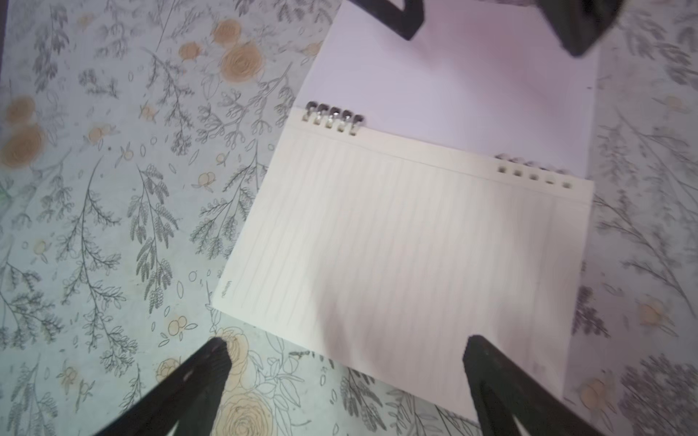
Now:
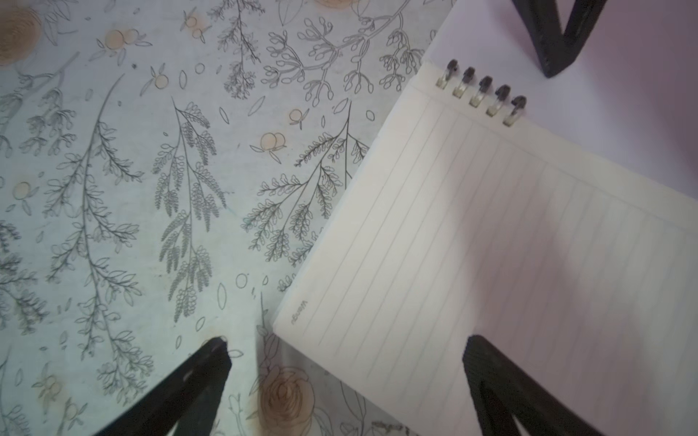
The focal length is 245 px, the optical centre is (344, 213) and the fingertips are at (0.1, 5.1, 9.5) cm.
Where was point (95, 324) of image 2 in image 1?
[96, 326]
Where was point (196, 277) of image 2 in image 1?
[162, 280]
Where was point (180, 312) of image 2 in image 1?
[153, 306]
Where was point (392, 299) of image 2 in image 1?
[288, 266]
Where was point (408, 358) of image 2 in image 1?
[301, 304]
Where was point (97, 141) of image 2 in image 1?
[88, 204]
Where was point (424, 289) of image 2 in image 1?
[309, 254]
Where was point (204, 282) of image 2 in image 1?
[167, 283]
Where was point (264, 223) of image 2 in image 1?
[205, 234]
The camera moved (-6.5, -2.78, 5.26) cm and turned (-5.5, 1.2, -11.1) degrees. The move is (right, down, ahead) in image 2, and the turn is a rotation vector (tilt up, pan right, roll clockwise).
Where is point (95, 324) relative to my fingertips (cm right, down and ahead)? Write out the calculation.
Same point in image 1: (96, 326)
Lens distortion: small
With the camera's turn undone = (96, 326) rotated by (5.5, -1.2, 11.1) degrees = (78, 252)
Shift in y = 252 - 324 = -72 px
Pixels from centre = 252 - 213 = 39 px
Depth = (focal length * move down - pixels from centre * move ahead) / shift = (245 * (-2.78) - 39 * 5.26) / (-72) = (-681.1 - 205.14) / (-72) = -886.24 / (-72) = 12.3 cm
Right of the camera ≈ -12.6 cm
Down from the camera ≈ 5.2 cm
Offset = (right, down, depth) - fingertips = (-12.6, 5.2, 12.3) - (0.1, 5.1, 9.5) = (-12.7, 0.1, 2.8) cm
Between the fingers? no
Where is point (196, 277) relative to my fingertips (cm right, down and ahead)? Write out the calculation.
Same point in image 1: (162, 280)
Lens distortion: small
With the camera's turn undone = (162, 280) rotated by (5.5, -1.2, 11.1) degrees = (149, 220)
Shift in y = 220 - 277 = -57 px
Pixels from centre = 220 - 213 = 7 px
Depth = (focal length * move down - pixels from centre * move ahead) / shift = (245 * (-2.78) - 7 * 5.26) / (-57) = (-681.1 - 36.82) / (-57) = -717.92 / (-57) = 12.6 cm
Right of the camera ≈ -7.6 cm
Down from the camera ≈ 3.1 cm
Offset = (right, down, depth) - fingertips = (-7.6, 3.1, 12.6) - (0.1, 5.1, 9.5) = (-7.7, -2.0, 3.1) cm
Between the fingers? no
